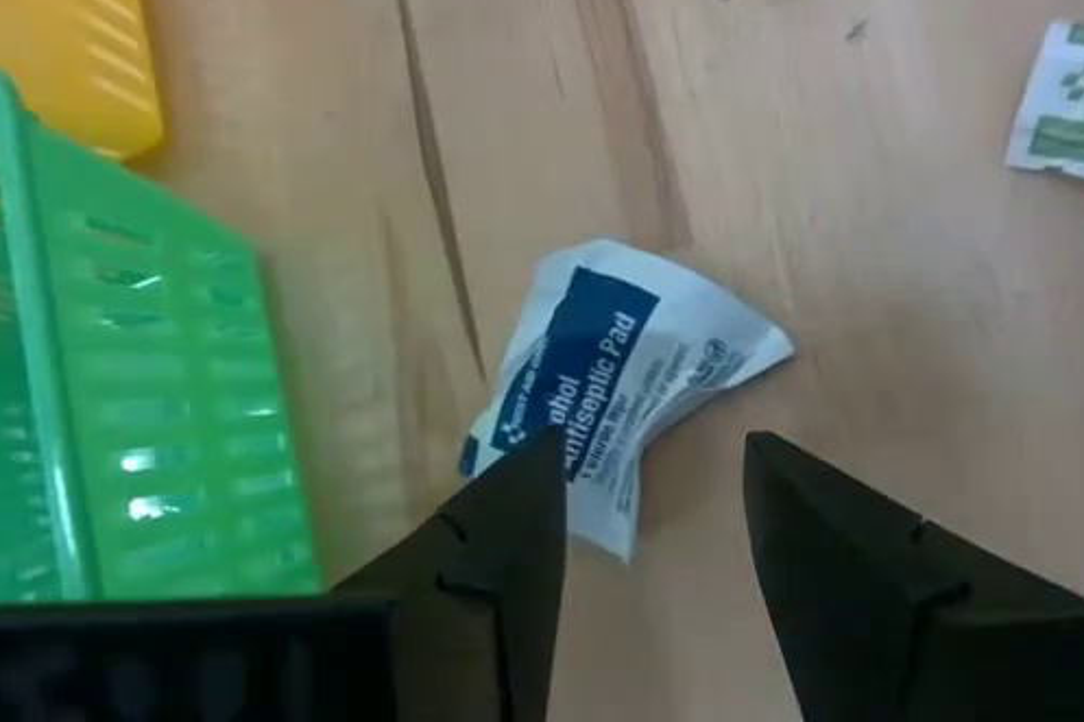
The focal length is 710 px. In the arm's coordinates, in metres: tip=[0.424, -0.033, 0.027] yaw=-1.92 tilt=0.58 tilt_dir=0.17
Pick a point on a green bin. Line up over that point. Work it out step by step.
Green bin: pixel (46, 374)
Spot straight below the gripper: (678, 457)
Error right in the image ≈ -0.068 m
Error up in the image ≈ 0.011 m
Image right, in the arm's axes = (cos(yaw), sin(yaw)) = (cos(-1.92), sin(-1.92)) = (-0.342, -0.940)
Image up, in the arm's axes = (-sin(yaw), cos(yaw)) = (0.940, -0.342)
Move = error right × image right + error up × image up = -0.068 × (-0.342, -0.940) + 0.011 × (0.940, -0.342) = (0.034, 0.060) m
Target = tip + move = (0.424, -0.033) + (0.034, 0.060) = (0.458, 0.027) m
Length of the move = √(0.034² + 0.060²) = 0.069 m
Lined up to begin with (within 0.02 m)? 0.069 ≥ 0.02, so no
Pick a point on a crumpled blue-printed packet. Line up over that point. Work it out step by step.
Crumpled blue-printed packet: pixel (616, 389)
Spot straight below the gripper: (678, 457)
Error right in the image ≈ -0.010 m
Error up in the image ≈ 0.011 m
Image right, in the arm's axes = (cos(yaw), sin(yaw)) = (cos(-1.92), sin(-1.92)) = (-0.342, -0.940)
Image up, in the arm's axes = (-sin(yaw), cos(yaw)) = (0.940, -0.342)
Move = error right × image right + error up × image up = -0.010 × (-0.342, -0.940) + 0.011 × (0.940, -0.342) = (0.014, 0.006) m
Target = tip + move = (0.424, -0.033) + (0.014, 0.006) = (0.438, -0.027) m
Length of the move = √(0.014² + 0.006²) = 0.015 m
Lined up to begin with (within 0.02 m)? 0.015 < 0.02, so yes
